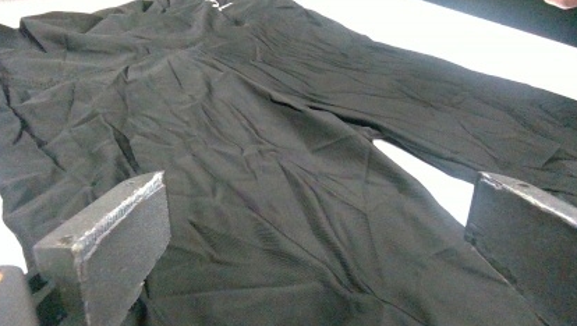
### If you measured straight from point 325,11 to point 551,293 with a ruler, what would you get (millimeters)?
roughly 421 millimeters

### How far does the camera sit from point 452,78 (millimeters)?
roughly 311 millimeters

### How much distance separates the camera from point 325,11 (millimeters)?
roughly 412 millimeters

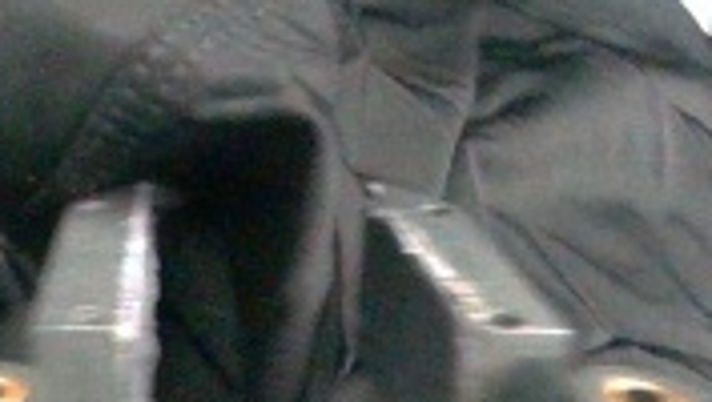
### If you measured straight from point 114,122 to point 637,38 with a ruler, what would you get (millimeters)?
roughly 152 millimeters

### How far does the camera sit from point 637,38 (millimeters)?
roughly 219 millimeters

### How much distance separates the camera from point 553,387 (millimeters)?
roughly 77 millimeters

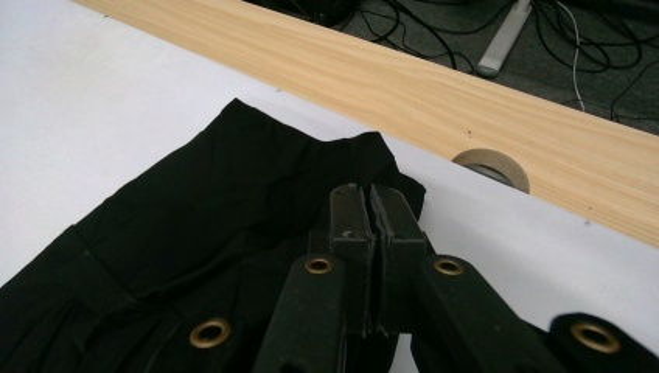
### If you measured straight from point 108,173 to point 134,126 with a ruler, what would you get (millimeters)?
roughly 39 millimeters

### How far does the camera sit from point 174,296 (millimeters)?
roughly 148 millimeters

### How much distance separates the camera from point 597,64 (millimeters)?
roughly 1113 millimeters

